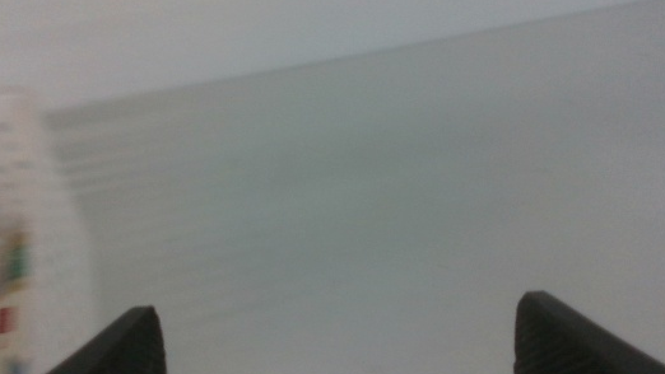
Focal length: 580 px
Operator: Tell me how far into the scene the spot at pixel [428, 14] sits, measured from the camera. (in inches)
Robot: Around 24.6 inches
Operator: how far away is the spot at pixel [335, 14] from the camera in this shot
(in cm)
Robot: Around 59.5 centimetres
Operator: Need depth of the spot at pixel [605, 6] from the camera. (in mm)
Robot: Around 685 millimetres
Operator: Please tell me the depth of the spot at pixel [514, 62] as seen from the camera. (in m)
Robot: Around 0.657 metres
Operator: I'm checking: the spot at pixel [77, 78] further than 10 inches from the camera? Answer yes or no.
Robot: Yes
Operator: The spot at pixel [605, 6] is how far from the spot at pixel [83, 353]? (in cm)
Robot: Around 73.2 centimetres
